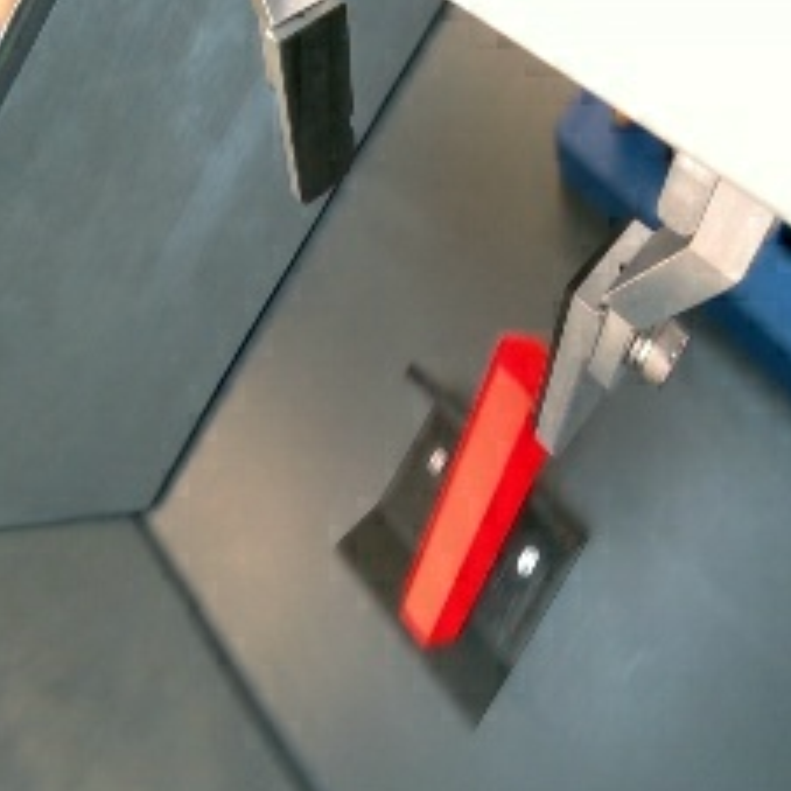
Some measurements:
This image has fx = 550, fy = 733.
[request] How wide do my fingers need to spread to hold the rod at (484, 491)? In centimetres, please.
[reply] Just about 3.8 cm.
